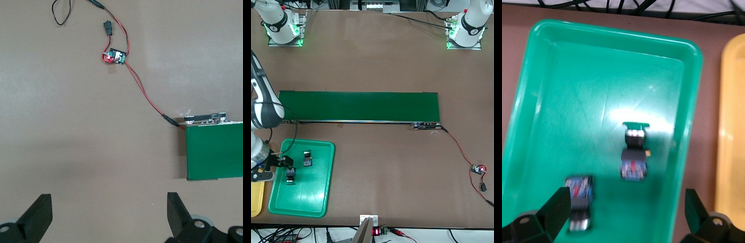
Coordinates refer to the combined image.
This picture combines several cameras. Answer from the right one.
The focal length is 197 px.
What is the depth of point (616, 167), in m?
0.287
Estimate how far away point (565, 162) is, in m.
0.291
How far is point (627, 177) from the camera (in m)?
0.260
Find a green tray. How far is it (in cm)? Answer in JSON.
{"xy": [606, 76], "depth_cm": 29.6}
